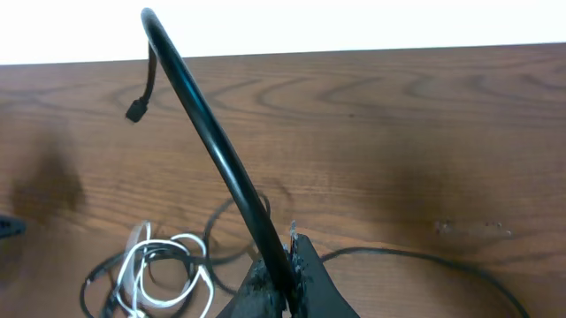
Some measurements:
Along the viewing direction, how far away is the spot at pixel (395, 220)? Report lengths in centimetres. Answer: 35.5cm.
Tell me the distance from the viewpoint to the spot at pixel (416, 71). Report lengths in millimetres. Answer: That's 458mm.
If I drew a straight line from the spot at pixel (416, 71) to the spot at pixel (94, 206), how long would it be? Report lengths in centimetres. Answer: Close to 54.4cm.
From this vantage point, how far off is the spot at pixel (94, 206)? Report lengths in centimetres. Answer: Maybe 43.2cm.
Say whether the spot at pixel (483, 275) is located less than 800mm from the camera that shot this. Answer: yep
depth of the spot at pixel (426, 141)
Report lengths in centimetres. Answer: Approximately 39.8cm.
